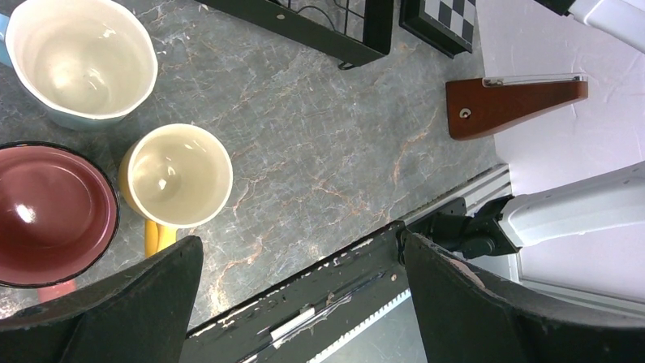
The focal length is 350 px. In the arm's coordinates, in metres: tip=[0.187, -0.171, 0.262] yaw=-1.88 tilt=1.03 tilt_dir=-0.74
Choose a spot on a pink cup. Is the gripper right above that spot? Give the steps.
Pink cup: pixel (36, 199)
Going straight down, the gripper lands at: (184, 220)
Gap right in the image ~ -0.100 m
Gap up in the image ~ 0.018 m
Image right, in the arm's axes = (cos(yaw), sin(yaw)) = (cos(-1.88), sin(-1.88)) = (-0.304, -0.953)
Image up, in the arm's axes = (-sin(yaw), cos(yaw)) = (0.953, -0.304)
Move = gap right * image right + gap up * image up = -0.100 * (-0.304, -0.953) + 0.018 * (0.953, -0.304) = (0.048, 0.090) m
Goal = tip + move = (0.187, -0.171) + (0.048, 0.090) = (0.235, -0.081) m
Length of the move = sqrt(0.048**2 + 0.090**2) = 0.102 m
Lined up (within 0.02 m)? 0.102 >= 0.02, so no
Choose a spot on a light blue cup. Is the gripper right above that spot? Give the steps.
Light blue cup: pixel (75, 46)
Going straight down, the gripper lands at: (184, 220)
Gap right in the image ~ -0.075 m
Gap up in the image ~ 0.143 m
Image right, in the arm's axes = (cos(yaw), sin(yaw)) = (cos(-1.88), sin(-1.88)) = (-0.304, -0.953)
Image up, in the arm's axes = (-sin(yaw), cos(yaw)) = (0.953, -0.304)
Move = gap right * image right + gap up * image up = -0.075 * (-0.304, -0.953) + 0.143 * (0.953, -0.304) = (0.159, 0.028) m
Goal = tip + move = (0.187, -0.171) + (0.159, 0.028) = (0.346, -0.143) m
Length of the move = sqrt(0.159**2 + 0.028**2) = 0.161 m
Lined up (within 0.02 m)? 0.161 >= 0.02, so no
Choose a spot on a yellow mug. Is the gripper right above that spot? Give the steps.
Yellow mug: pixel (175, 178)
Going straight down, the gripper lands at: (184, 220)
Gap right in the image ~ 0.014 m (as if seen from straight overhead; perspective puts the point's pixel left of the landing spot)
Gap up in the image ~ 0.039 m
Image right, in the arm's axes = (cos(yaw), sin(yaw)) = (cos(-1.88), sin(-1.88)) = (-0.304, -0.953)
Image up, in the arm's axes = (-sin(yaw), cos(yaw)) = (0.953, -0.304)
Move = gap right * image right + gap up * image up = 0.014 * (-0.304, -0.953) + 0.039 * (0.953, -0.304) = (0.033, -0.025) m
Goal = tip + move = (0.187, -0.171) + (0.033, -0.025) = (0.220, -0.196) m
Length of the move = sqrt(0.033**2 + (-0.025)**2) = 0.041 m
Lined up (within 0.02 m)? 0.041 >= 0.02, so no
